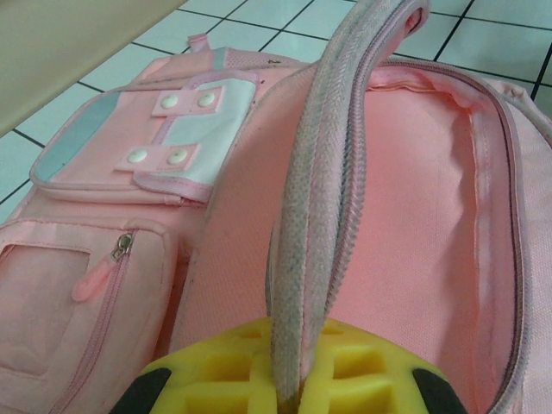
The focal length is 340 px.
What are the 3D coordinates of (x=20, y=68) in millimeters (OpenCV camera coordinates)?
(-317, -175, 422)

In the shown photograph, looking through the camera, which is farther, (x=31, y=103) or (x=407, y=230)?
(x=31, y=103)

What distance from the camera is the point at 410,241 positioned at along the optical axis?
0.603ft

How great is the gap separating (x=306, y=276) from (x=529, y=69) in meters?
0.409

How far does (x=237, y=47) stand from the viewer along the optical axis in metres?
0.446

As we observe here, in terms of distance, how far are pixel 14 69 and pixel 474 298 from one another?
535 millimetres

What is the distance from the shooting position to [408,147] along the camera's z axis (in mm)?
209

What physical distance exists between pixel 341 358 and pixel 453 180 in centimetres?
16.6

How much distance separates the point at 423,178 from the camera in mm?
200

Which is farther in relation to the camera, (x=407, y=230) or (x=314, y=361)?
(x=407, y=230)

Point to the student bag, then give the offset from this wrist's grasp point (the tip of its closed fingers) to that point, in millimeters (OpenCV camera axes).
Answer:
[414, 216], offset (77, -30, 96)

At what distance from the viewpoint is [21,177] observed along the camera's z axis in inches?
14.26

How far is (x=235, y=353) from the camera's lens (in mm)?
71

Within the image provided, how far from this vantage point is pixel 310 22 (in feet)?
1.503

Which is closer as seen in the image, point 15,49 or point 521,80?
point 521,80

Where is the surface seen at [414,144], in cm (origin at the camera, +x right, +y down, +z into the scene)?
(8.7, -4.0, 21.0)

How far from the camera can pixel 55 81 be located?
45.6cm
